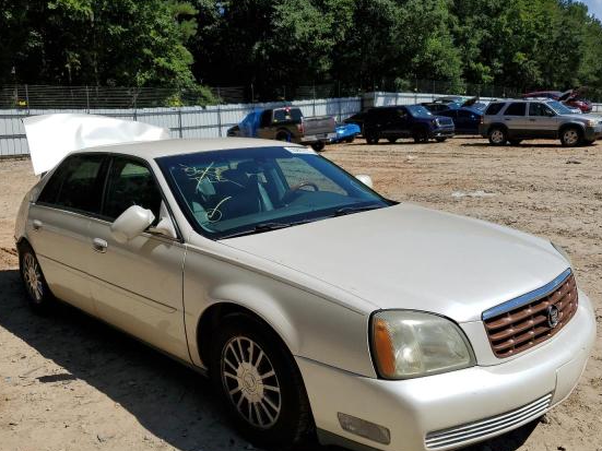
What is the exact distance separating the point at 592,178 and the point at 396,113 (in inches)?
506

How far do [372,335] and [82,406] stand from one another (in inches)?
83.4

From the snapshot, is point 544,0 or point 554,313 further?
point 544,0

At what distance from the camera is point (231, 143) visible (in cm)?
456

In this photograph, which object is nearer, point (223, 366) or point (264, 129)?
point (223, 366)

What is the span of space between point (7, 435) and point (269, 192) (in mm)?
2067

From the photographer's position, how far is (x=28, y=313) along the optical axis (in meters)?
5.69

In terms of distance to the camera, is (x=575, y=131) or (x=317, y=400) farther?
(x=575, y=131)

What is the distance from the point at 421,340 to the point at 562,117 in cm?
2025

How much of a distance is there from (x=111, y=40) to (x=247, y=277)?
29612 mm

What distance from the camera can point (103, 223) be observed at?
4.36m

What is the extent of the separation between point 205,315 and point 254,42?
37.3 meters

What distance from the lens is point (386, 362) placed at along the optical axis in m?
2.65

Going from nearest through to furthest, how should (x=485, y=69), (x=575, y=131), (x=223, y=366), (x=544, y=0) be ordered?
(x=223, y=366), (x=575, y=131), (x=485, y=69), (x=544, y=0)

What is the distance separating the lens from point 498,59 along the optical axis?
63372 mm

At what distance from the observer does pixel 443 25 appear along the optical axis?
47.6m

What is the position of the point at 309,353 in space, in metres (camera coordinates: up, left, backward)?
(-0.57, -0.04, -2.87)

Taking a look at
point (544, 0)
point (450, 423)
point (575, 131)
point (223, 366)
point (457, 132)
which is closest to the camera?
point (450, 423)

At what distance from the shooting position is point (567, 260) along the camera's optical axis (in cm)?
360

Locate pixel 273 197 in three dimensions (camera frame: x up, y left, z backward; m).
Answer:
(0.18, 0.17, -4.12)

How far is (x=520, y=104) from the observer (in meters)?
21.8

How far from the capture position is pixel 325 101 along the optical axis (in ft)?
120

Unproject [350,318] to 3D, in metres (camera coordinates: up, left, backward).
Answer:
(-0.40, -0.21, -2.75)
